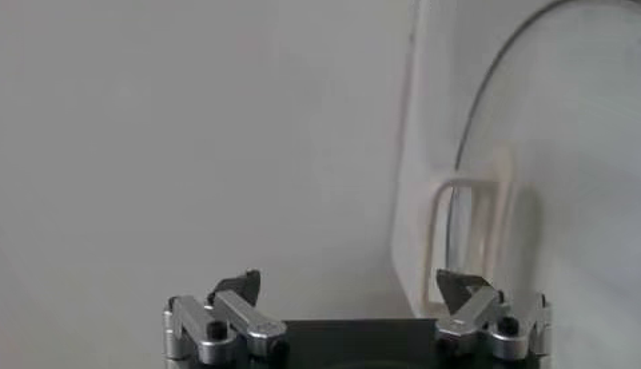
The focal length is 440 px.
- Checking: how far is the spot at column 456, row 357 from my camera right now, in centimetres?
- 15.3cm
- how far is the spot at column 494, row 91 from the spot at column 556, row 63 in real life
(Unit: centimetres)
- 8.1cm
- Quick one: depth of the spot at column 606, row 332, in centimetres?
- 20.7cm
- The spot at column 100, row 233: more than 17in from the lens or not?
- yes
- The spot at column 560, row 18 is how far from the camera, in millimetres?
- 263mm
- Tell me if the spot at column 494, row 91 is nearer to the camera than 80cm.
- yes
